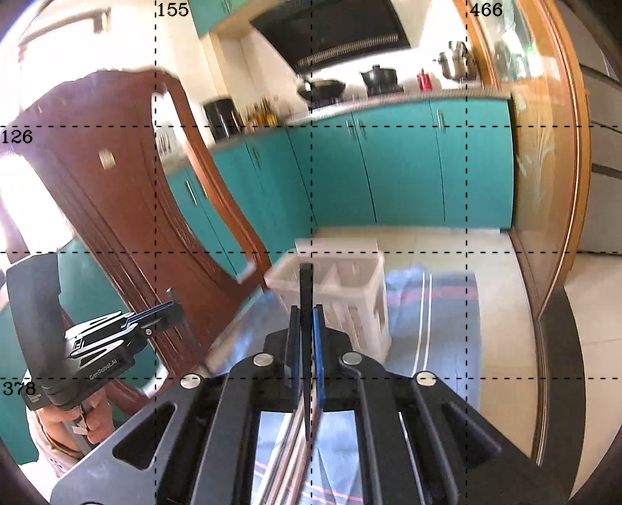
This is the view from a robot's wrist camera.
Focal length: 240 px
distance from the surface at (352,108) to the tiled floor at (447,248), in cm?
86.2 cm.
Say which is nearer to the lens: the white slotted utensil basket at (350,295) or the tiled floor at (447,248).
The white slotted utensil basket.
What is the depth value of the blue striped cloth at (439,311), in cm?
32.8 cm.
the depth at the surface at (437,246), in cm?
111.8 cm.
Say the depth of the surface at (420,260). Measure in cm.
107.4 cm.
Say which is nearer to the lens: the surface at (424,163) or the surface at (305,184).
The surface at (424,163).
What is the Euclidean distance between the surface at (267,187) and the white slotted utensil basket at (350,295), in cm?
103.1 cm.
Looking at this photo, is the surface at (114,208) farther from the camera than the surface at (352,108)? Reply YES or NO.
NO.
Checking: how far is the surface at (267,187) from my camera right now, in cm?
117.2 cm.
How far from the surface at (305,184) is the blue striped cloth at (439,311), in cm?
124.3 cm.
